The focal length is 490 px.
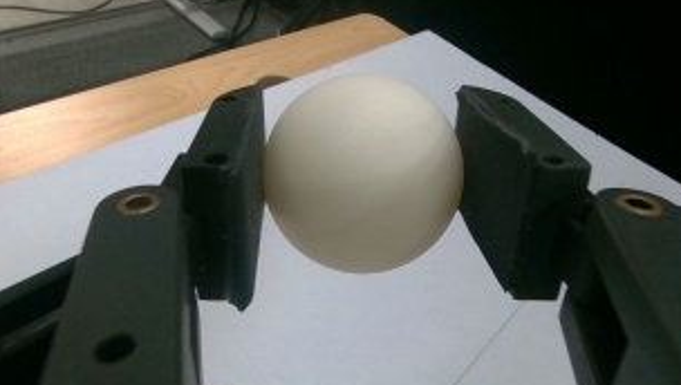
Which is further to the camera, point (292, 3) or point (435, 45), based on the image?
point (292, 3)

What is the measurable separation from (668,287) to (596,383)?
0.063 feet

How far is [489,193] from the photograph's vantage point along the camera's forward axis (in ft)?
0.321

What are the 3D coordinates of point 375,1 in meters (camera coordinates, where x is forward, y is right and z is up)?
(1.583, 0.114, 0.637)

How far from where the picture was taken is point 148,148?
0.390 meters

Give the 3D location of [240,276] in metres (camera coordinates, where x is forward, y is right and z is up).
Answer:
(0.090, -0.018, -0.015)

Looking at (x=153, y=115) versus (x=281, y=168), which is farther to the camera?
(x=153, y=115)

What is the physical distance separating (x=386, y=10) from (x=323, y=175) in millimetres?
1603

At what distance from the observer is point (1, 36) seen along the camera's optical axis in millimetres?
1529

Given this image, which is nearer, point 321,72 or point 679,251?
point 679,251

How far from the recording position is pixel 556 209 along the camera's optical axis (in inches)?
3.31

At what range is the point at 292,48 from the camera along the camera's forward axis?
0.588 meters

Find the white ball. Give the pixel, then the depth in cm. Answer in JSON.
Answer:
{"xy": [364, 171], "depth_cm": 9.7}

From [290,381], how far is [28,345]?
236mm

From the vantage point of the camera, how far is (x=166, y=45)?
1.703 metres

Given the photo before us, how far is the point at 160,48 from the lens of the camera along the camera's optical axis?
5.533 feet

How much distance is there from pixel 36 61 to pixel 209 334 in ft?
5.129

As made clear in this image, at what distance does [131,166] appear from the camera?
0.371m
